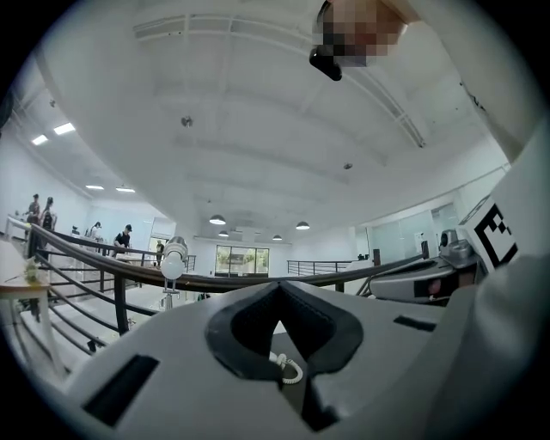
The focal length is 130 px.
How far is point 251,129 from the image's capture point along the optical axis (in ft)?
8.441

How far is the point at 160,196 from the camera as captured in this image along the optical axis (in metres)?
2.886

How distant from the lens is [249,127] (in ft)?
8.280

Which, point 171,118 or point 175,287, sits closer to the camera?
point 175,287

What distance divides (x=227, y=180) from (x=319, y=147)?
308.9cm

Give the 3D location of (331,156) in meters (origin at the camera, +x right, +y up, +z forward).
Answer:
(1.540, 1.694, 3.236)

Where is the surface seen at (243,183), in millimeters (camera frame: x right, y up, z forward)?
(-1131, 1232, 4462)

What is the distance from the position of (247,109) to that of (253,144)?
96.5 centimetres

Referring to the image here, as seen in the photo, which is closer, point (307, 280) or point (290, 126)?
point (307, 280)

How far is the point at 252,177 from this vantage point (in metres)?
4.161

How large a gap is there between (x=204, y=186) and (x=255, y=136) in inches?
108.33

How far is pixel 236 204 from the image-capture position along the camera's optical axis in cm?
559.3

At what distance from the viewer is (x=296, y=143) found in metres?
2.948

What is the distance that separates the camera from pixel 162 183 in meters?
2.837

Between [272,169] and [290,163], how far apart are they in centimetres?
58.2

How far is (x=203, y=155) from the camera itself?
318.0 centimetres

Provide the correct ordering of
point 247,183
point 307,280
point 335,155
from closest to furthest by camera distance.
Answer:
point 307,280
point 335,155
point 247,183
